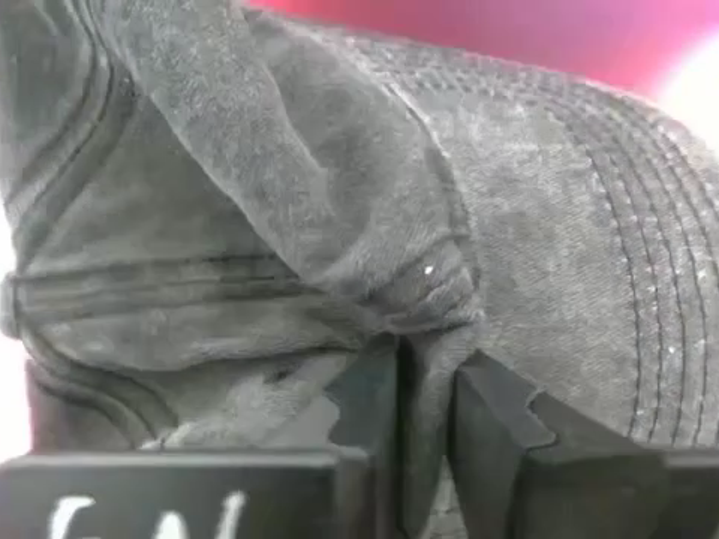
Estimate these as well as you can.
Say the depth of the point at (361, 309). Measure in metres. Reply in plain English.
Answer:
The point at (361, 309) is at a depth of 0.095m.
Give me the range from the camera to the hat seen at (566, 225). Measure in metres. Reply in plain English.
Answer:
The hat seen at (566, 225) has a depth from the camera of 0.102m.
What depth does the camera see the point at (432, 162) at? Measure in metres. Reply in plain English.
Answer:
The point at (432, 162) lies at roughly 0.096m from the camera.
